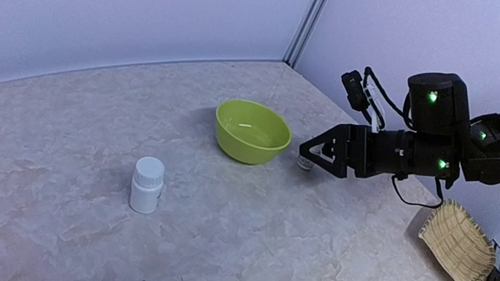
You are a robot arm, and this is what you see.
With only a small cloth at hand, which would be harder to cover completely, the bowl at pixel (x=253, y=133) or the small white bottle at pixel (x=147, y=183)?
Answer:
The bowl
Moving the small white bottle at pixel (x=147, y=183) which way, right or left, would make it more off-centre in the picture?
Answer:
Left
